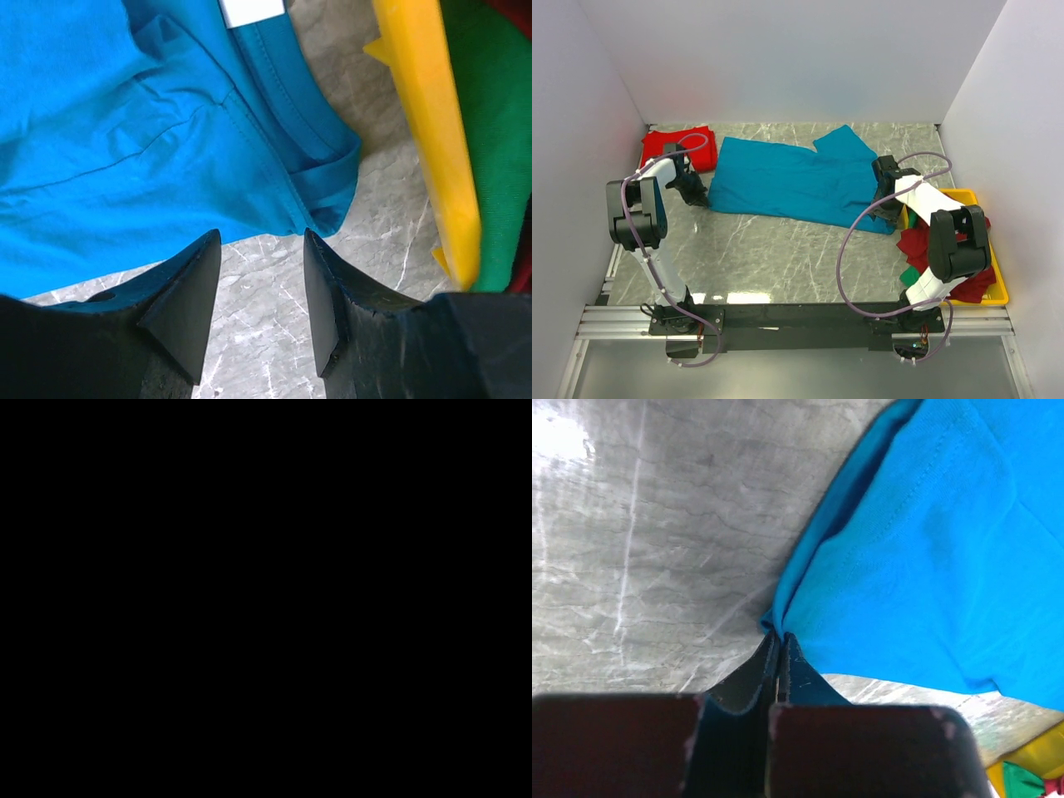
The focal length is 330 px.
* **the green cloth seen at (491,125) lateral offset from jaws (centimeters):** right: 7.7
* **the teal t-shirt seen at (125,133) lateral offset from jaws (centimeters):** left: 6.2
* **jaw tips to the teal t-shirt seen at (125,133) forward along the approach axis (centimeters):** 3.5
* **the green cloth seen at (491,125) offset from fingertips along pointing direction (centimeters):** 0.5
